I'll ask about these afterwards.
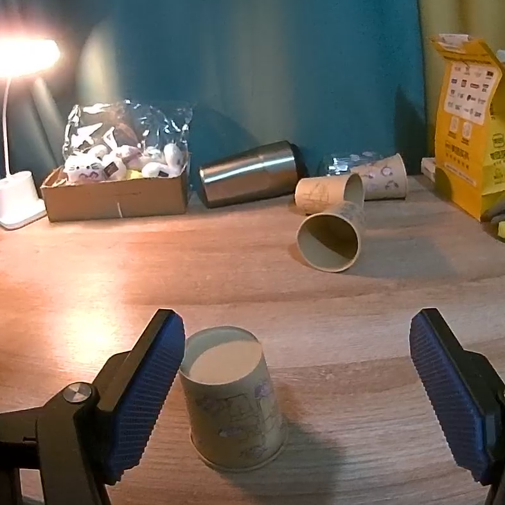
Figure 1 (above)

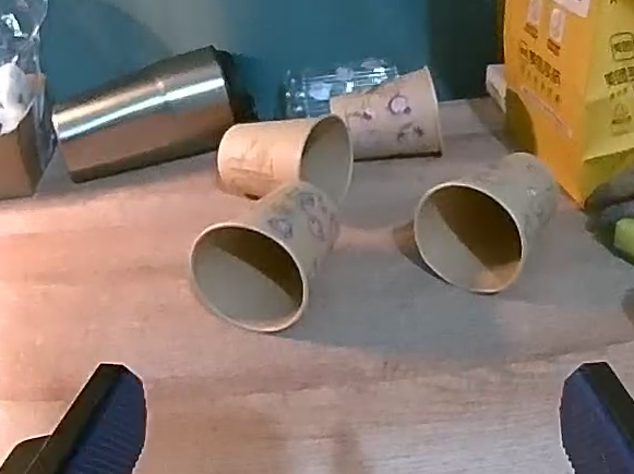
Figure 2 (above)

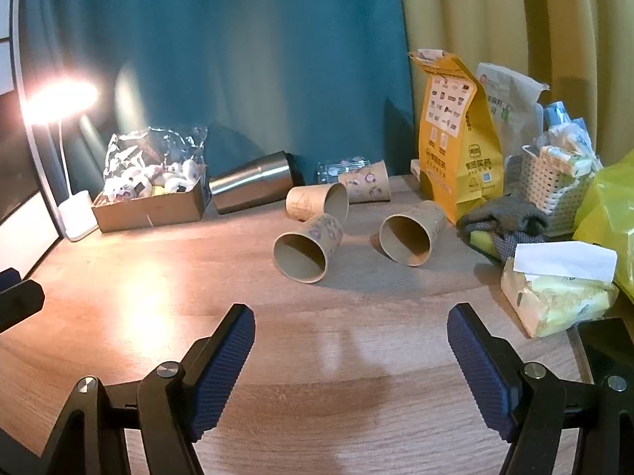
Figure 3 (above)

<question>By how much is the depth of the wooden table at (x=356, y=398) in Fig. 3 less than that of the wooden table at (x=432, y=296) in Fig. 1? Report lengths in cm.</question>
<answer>14.5 centimeters</answer>
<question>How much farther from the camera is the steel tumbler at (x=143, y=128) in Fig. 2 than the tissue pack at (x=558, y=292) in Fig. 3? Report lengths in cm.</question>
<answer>28.4 centimeters</answer>
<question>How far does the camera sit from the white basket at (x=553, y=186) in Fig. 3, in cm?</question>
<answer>Around 36.2 centimeters</answer>
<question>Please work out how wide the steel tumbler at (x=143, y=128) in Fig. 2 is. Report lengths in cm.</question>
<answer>Around 8.3 centimeters</answer>
